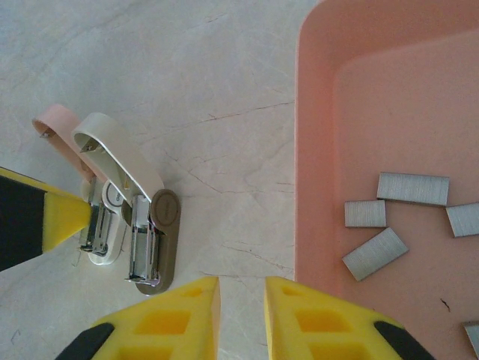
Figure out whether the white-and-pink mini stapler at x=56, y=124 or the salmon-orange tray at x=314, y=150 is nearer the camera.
salmon-orange tray
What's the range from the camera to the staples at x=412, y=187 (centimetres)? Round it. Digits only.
13
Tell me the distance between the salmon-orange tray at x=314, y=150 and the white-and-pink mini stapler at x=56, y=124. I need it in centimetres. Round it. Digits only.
14
